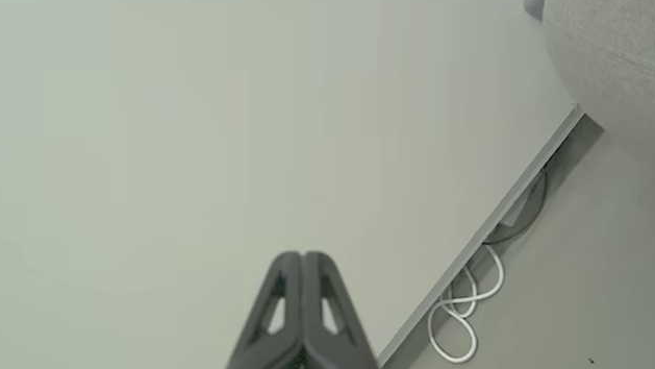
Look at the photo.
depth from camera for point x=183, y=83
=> From the lens, point x=183, y=83 is about 70.0cm away.
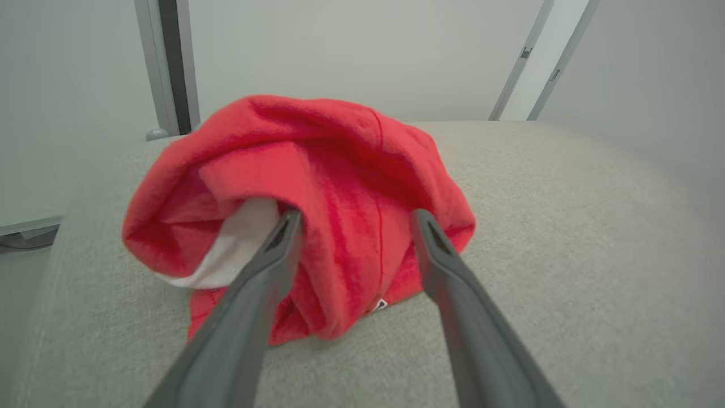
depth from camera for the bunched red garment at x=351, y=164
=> From the lens, the bunched red garment at x=351, y=164 is about 13.5cm away.
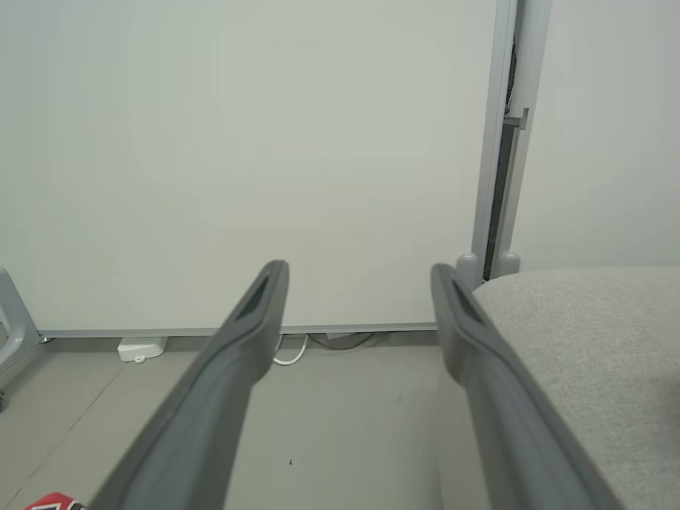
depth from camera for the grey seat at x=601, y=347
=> From the lens, the grey seat at x=601, y=347 is about 27.5cm away.
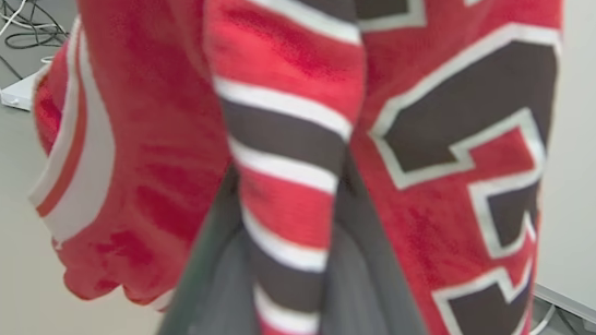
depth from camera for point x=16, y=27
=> From the lens, point x=16, y=27 is about 154.0cm away.
